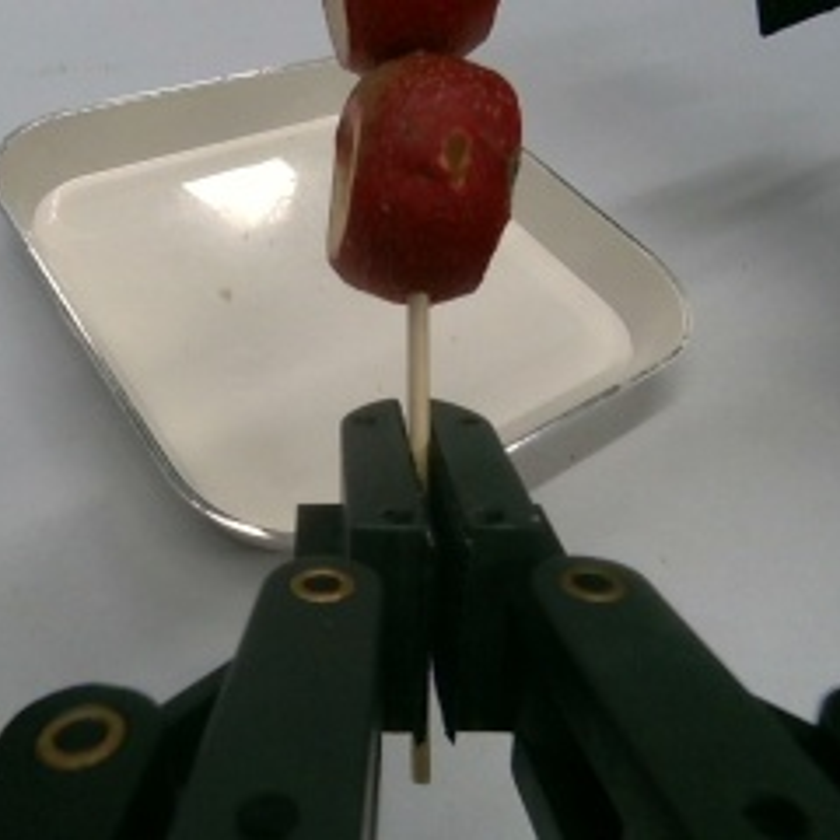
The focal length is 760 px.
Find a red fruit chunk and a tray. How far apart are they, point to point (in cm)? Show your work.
Red fruit chunk: pixel (428, 120), depth ≈ 7.2 cm
Tray: pixel (162, 187), depth ≈ 22.3 cm
Offset in the image plane ≈ 7.1 cm
Depth offset = 22.3 − 7.2 = 15.1 cm
Distance = √(offset in the image plane² + depth offset²) = √(7.1² + 15.1²) = 16.7 cm
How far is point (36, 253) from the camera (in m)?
0.175
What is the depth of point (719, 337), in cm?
22.6
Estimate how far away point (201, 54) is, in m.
0.277
